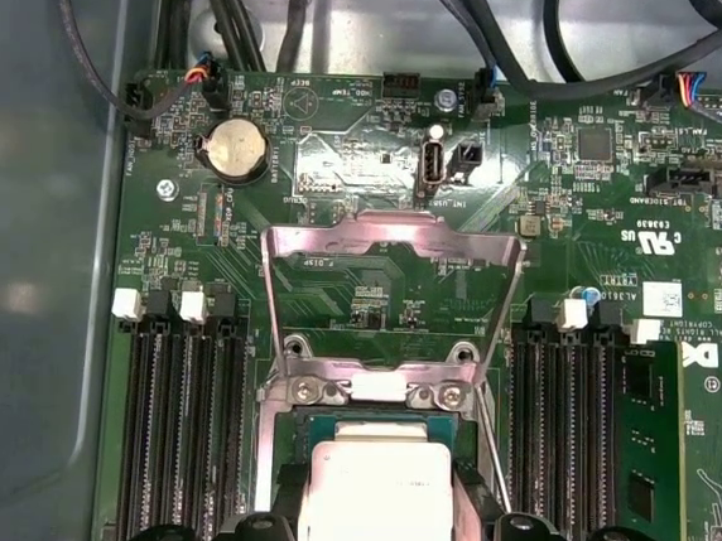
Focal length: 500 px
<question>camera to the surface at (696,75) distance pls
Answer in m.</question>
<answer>around 0.159 m</answer>
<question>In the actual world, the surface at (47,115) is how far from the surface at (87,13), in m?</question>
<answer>around 0.040 m</answer>
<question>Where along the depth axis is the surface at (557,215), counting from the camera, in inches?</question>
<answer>around 6.7 in</answer>
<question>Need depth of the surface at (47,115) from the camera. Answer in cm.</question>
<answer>around 13.3 cm</answer>
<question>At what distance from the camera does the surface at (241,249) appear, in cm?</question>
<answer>around 16.8 cm</answer>
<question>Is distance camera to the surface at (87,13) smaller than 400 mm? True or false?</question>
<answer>true</answer>
